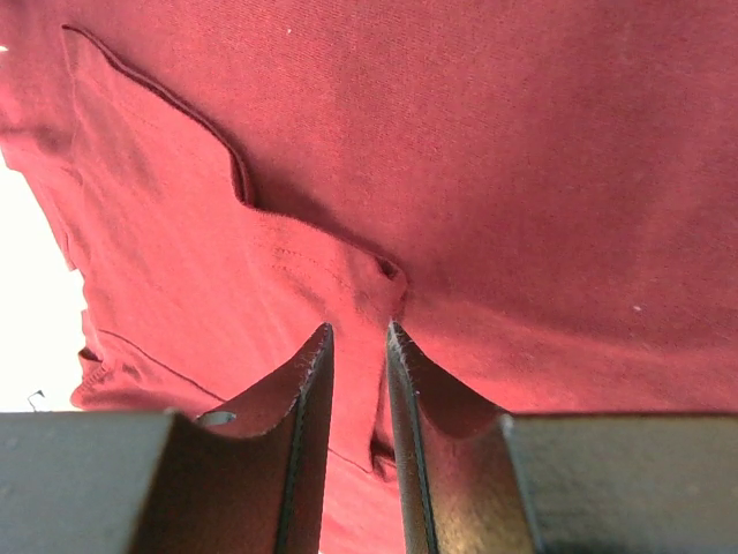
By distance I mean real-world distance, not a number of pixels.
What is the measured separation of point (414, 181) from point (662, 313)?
0.238 feet

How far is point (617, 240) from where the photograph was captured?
10.7cm

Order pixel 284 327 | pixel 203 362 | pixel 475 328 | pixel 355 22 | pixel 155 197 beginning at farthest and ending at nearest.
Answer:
pixel 203 362
pixel 155 197
pixel 284 327
pixel 475 328
pixel 355 22

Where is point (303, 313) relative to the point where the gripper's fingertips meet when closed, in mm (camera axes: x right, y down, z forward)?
(-22, -5, 25)

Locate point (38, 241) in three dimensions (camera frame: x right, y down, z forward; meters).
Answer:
(-0.233, -0.024, 0.315)

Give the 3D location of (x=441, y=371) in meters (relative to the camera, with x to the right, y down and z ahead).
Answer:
(0.018, 0.022, 0.103)

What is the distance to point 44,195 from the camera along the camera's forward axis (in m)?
0.27

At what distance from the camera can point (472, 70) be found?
108 mm

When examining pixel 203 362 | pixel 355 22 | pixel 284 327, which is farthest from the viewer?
pixel 203 362

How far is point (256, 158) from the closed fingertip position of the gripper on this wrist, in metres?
0.07

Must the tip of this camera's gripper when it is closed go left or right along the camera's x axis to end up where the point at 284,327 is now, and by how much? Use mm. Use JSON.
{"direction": "left", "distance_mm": 32}

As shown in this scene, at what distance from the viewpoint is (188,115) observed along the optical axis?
0.557ft

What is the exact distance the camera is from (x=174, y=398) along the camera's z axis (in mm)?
297

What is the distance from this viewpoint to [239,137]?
0.530ft

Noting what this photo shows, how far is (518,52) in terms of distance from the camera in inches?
3.98

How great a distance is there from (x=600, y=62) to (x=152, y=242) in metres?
0.21

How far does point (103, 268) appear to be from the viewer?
0.900ft

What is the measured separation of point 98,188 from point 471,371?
209 millimetres

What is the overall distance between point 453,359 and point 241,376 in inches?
5.13

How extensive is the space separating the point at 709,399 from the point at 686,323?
22mm

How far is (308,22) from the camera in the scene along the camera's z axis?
126mm

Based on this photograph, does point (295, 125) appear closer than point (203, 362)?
Yes

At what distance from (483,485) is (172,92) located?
0.591 feet

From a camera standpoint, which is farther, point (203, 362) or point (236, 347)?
point (203, 362)

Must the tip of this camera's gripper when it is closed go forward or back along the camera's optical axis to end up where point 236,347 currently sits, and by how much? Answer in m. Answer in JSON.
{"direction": "forward", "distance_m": 0.077}

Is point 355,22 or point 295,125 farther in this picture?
point 295,125

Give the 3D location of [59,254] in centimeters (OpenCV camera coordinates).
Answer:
(-21.0, -1.4, 30.4)
